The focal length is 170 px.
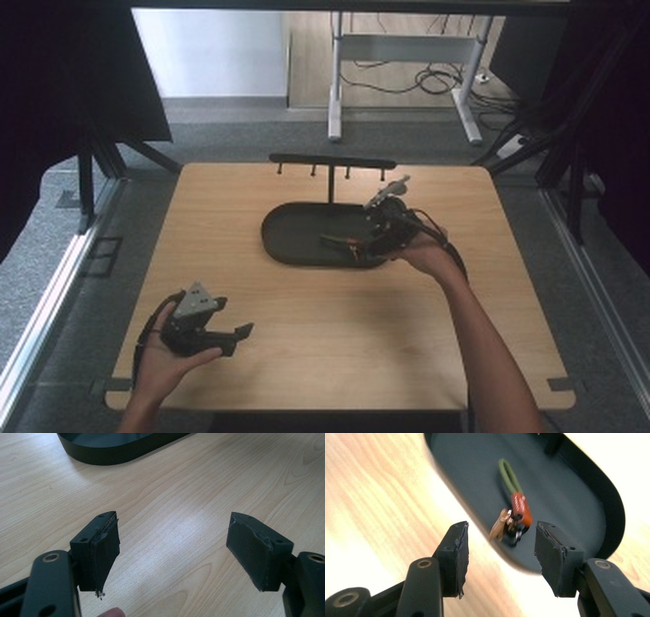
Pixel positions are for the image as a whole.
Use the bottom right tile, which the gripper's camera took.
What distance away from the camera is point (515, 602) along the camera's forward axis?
0.625 feet

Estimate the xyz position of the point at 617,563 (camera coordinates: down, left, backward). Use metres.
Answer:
(0.047, -0.157, -0.201)

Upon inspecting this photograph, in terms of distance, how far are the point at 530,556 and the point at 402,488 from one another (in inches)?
7.52

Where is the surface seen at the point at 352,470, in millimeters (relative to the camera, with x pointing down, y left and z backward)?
(-77, 190, -236)

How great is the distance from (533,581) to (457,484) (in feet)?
0.520

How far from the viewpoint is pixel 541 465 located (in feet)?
0.774

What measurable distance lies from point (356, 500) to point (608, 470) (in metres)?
0.349

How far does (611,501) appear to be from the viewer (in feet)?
0.671

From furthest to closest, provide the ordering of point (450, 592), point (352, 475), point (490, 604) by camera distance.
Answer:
point (352, 475) > point (490, 604) > point (450, 592)

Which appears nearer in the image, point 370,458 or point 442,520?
point 442,520

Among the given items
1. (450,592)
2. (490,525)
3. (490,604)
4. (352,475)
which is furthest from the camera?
(352,475)

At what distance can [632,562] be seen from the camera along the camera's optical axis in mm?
201

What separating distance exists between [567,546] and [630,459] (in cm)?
26.0

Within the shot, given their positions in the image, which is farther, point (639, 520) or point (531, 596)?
point (639, 520)

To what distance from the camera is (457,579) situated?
75mm

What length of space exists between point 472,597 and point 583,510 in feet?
0.580

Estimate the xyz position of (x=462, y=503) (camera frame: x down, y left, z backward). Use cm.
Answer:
(-2.9, 3.3, -22.2)

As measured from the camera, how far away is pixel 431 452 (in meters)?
0.239

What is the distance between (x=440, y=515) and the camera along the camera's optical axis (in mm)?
218

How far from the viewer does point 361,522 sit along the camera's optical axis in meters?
0.215

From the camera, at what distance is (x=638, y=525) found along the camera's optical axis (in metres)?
0.214

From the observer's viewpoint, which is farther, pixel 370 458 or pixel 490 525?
pixel 370 458
